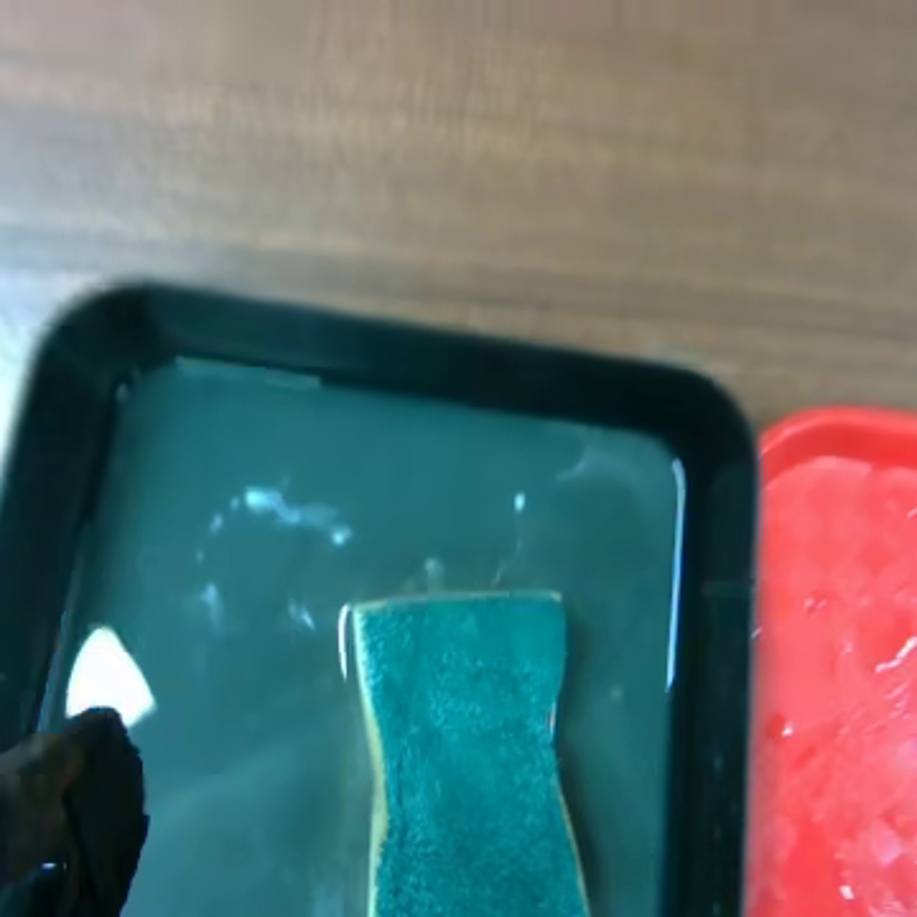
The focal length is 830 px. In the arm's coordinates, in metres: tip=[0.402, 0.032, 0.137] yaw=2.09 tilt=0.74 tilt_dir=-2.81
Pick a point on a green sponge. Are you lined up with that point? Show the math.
Green sponge: pixel (462, 739)
Going straight down, the gripper lands at: (466, 718)
Gap right in the image: about -0.001 m
Gap up in the image: about -0.005 m
Image right, in the arm's axes = (cos(yaw), sin(yaw)) = (cos(2.09), sin(2.09)) = (-0.496, 0.868)
Image up, in the arm's axes = (-sin(yaw), cos(yaw)) = (-0.868, -0.496)
Move = gap right * image right + gap up * image up = -0.001 * (-0.496, 0.868) + (-0.005) * (-0.868, -0.496) = (0.005, 0.002) m
New position = tip + move = (0.402, 0.032) + (0.005, 0.002) = (0.407, 0.034) m
Length of the move = sqrt(0.005^2 + 0.002^2) = 0.005 m
Lined up (within 0.02 m)? 0.005 < 0.02, so yes
